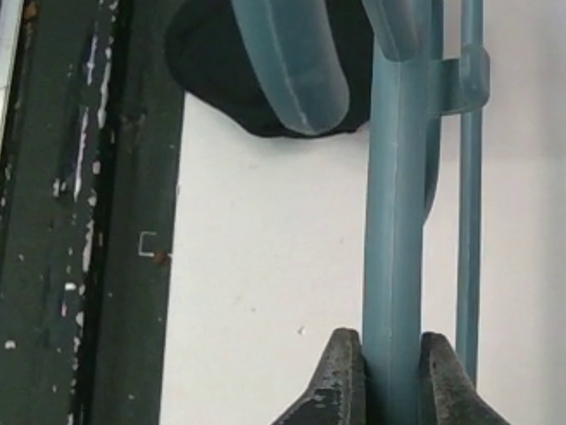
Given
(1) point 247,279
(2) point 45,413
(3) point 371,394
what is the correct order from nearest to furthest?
1. (3) point 371,394
2. (2) point 45,413
3. (1) point 247,279

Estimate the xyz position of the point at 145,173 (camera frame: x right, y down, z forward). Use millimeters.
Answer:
(-71, -20, 420)

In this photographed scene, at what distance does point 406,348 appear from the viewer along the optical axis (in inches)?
4.86

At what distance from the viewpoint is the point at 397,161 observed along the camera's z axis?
0.132 metres

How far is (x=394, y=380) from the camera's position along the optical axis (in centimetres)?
11.2

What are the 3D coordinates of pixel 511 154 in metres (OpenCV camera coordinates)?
(0.141, -0.036, 0.446)

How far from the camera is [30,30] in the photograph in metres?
0.437

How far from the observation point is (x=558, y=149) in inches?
17.73

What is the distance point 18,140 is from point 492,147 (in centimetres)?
26.5

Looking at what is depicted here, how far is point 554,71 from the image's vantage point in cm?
46.9

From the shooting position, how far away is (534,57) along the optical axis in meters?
0.471

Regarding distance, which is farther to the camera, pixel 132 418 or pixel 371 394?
pixel 132 418

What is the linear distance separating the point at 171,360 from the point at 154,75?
161mm

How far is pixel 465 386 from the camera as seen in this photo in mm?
108

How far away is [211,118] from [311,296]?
0.376 ft

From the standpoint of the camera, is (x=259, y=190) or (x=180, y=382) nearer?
(x=180, y=382)

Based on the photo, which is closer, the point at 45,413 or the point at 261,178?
the point at 45,413

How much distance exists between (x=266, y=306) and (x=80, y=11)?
0.193m

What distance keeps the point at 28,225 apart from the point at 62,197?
0.022 m

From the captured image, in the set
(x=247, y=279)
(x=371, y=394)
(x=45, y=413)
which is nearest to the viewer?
(x=371, y=394)

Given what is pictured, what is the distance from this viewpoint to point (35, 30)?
43.4 cm

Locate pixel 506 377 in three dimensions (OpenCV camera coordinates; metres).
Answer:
(0.125, 0.092, 0.399)

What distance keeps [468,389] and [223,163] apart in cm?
32.6
